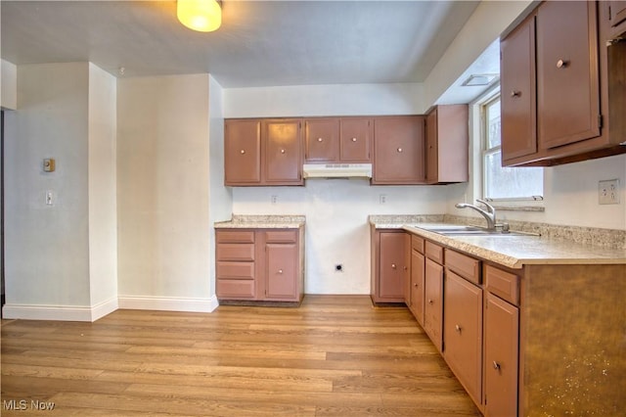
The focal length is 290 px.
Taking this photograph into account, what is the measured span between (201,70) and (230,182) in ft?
3.91

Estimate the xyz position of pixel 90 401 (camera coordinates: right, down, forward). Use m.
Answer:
(-1.26, 1.10, 1.63)

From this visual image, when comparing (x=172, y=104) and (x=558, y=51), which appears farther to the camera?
(x=172, y=104)

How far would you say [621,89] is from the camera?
108cm

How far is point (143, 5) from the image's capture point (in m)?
1.96

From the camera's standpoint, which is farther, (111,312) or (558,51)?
(111,312)

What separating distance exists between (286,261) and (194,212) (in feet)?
3.58

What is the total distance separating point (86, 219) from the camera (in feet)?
9.06

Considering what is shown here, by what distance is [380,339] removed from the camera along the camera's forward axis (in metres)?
2.33

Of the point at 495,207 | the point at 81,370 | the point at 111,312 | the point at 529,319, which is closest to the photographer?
the point at 529,319

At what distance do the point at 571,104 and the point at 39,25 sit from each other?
3448 millimetres

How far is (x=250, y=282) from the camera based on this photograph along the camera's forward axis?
3096 mm

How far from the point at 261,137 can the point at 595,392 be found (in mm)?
3178

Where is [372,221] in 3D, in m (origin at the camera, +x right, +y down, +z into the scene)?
(0.69, 0.15, 3.38)

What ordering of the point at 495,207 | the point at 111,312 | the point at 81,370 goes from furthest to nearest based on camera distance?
the point at 111,312
the point at 495,207
the point at 81,370

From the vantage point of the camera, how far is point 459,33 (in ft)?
7.36

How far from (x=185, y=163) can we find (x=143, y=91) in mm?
904

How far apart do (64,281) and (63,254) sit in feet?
0.84

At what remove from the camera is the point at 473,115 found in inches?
111

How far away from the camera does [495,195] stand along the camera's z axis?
259 centimetres

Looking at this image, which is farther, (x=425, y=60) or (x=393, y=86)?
(x=393, y=86)

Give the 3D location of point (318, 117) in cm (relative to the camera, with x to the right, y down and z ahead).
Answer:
(6, -104, 329)

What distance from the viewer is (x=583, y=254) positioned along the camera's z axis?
1155 mm
